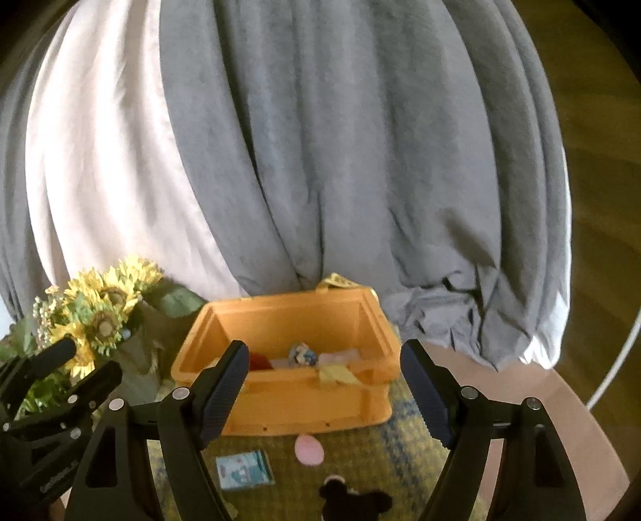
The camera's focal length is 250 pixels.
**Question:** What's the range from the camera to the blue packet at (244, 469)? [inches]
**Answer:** approximately 9.2 in

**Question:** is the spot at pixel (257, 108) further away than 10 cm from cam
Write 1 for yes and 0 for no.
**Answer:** 1

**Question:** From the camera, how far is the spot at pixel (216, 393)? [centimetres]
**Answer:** approximately 7.3 cm

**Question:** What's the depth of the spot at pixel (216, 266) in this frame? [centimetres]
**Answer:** approximately 47.9 cm

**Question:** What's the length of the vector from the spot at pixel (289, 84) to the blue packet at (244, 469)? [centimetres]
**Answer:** approximately 53.9 cm

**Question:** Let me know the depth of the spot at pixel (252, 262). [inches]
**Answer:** approximately 16.1 in

